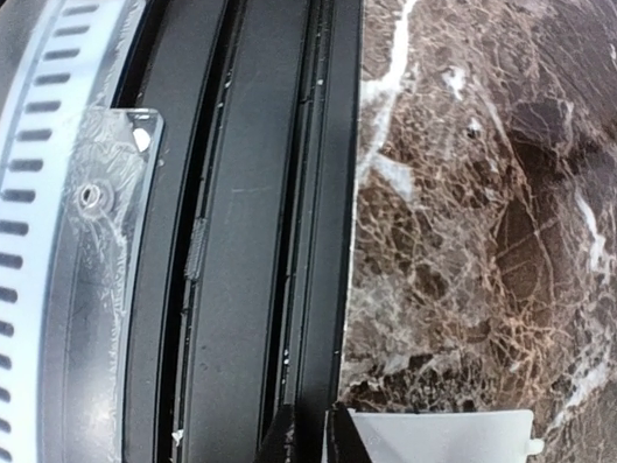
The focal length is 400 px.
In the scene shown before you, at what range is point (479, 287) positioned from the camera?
0.350 ft

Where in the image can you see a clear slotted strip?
(29, 228)

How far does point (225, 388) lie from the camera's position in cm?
10.1

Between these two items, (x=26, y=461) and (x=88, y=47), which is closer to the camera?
(x=26, y=461)

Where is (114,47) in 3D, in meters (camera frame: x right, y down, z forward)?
(-0.068, -0.064, 0.118)

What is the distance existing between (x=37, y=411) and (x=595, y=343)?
0.577 feet

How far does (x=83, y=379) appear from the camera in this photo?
0.097 m

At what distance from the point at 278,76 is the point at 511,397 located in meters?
0.121

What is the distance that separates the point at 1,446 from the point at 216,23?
6.34 inches

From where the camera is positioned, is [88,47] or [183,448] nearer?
[183,448]

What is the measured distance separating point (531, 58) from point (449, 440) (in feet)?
0.433

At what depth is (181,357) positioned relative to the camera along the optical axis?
0.103 metres

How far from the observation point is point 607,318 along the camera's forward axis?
104 mm

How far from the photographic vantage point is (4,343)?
9.8 cm

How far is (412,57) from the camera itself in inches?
4.76

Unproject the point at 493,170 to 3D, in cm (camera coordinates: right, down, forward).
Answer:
(5.7, -1.8, 11.3)

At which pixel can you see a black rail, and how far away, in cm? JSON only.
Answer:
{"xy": [239, 228], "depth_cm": 11.0}

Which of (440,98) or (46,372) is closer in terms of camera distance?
(46,372)

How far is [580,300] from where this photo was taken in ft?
0.346

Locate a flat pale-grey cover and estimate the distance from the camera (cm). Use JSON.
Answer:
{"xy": [443, 447], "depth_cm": 9.7}
